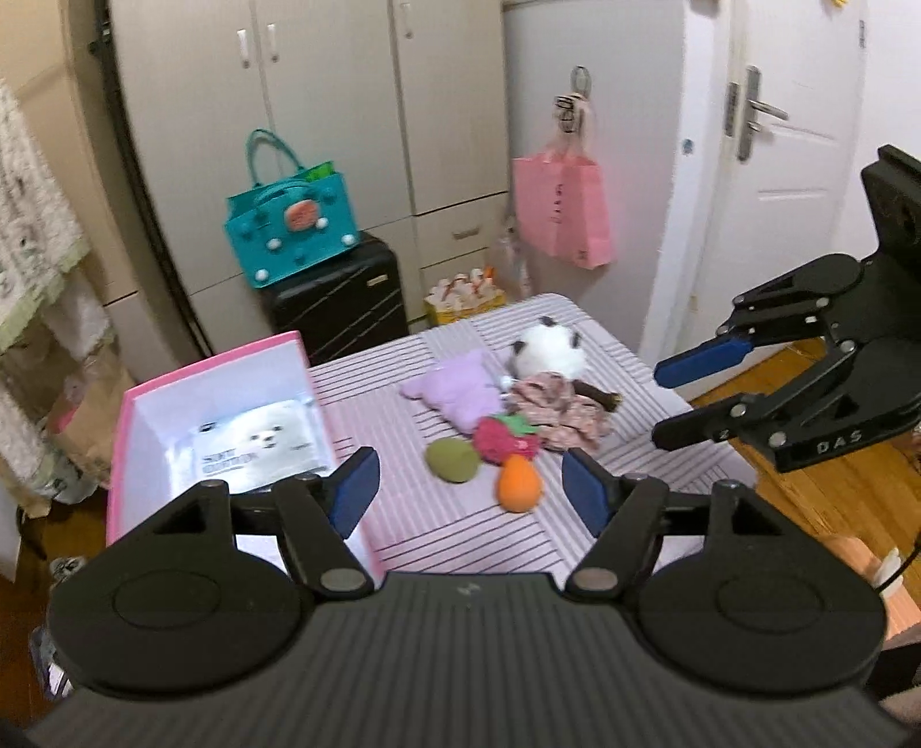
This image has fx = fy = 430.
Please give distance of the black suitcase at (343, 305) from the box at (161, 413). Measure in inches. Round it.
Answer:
approximately 27 inches
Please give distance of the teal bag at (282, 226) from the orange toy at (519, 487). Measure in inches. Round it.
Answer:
approximately 32 inches
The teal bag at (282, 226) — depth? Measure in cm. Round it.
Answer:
approximately 89 centimeters
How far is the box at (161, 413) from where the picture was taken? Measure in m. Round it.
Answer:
approximately 0.38 meters
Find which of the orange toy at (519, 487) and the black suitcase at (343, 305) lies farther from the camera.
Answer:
the black suitcase
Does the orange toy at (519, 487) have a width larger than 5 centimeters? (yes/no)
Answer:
no
